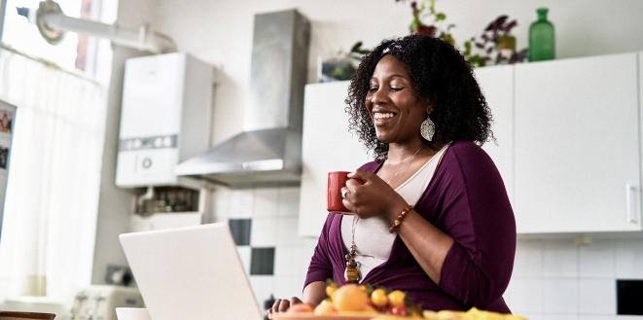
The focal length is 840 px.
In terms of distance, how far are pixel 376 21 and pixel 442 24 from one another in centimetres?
35

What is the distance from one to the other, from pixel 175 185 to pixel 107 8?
1.14 meters

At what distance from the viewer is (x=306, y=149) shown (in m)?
3.93

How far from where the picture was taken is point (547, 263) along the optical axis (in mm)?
3648

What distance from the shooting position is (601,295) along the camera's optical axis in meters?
3.52

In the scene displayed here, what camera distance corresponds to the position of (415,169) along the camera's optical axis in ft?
5.30

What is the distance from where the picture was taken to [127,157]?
14.6 feet

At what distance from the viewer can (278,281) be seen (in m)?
4.23

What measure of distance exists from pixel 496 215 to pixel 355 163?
2351mm

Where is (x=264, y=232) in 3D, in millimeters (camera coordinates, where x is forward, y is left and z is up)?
(4336, 297, -377)

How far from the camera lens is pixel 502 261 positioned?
4.65 ft

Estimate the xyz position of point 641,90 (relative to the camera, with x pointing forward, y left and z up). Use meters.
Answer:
(3.27, -1.25, 0.27)

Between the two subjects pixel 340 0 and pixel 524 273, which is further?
pixel 340 0

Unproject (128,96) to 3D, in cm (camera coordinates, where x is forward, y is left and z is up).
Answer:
(454, 104, 34)

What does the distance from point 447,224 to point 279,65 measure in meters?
2.85

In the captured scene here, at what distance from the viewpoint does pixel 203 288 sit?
147cm

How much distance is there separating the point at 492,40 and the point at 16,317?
2.35 meters

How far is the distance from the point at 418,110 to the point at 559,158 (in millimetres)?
1870

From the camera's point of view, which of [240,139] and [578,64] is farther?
[240,139]

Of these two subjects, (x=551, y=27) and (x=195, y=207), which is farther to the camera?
(x=195, y=207)

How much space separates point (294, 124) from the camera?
4.19m
